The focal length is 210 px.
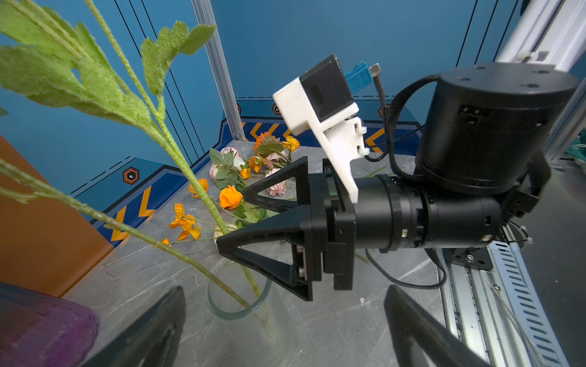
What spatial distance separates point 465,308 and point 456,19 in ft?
1.941

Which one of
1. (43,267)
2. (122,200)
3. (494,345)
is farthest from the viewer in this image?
(122,200)

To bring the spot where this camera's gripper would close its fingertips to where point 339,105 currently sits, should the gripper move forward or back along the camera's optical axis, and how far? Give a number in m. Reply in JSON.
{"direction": "forward", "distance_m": 0.036}

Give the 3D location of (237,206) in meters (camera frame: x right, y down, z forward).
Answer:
(-0.133, 0.070, 0.565)

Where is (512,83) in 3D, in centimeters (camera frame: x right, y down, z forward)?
(12.2, -4.8, 11.0)

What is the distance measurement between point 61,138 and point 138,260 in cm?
29.4

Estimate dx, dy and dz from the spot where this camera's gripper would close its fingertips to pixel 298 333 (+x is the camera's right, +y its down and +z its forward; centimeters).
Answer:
(2.2, 18.5, 24.3)

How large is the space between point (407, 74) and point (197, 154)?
737 mm

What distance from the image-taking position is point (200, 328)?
1.182 feet

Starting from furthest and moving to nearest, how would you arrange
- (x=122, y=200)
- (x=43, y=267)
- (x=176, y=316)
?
1. (x=122, y=200)
2. (x=43, y=267)
3. (x=176, y=316)

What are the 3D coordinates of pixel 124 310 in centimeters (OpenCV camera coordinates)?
(-31.6, 24.0, 40.3)

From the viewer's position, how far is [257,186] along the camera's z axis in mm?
219

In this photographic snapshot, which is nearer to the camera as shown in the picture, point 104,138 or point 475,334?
point 475,334

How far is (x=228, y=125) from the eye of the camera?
0.916m

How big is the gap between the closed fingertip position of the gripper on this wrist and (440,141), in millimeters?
129

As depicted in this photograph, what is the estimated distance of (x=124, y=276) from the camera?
0.459 metres

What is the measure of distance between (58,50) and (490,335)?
0.546m

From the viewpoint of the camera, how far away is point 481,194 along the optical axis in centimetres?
13.0

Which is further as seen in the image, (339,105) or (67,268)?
(67,268)

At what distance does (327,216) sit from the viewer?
14.0cm

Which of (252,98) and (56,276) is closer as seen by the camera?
(56,276)

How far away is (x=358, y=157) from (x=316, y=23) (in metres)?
0.621

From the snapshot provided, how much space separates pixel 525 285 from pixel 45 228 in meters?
0.913

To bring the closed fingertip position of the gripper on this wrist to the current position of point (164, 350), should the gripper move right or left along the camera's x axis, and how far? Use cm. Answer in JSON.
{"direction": "left", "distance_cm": 4.6}

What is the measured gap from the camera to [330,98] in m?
0.129

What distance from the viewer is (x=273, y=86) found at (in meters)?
0.774

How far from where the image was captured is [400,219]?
0.151 metres
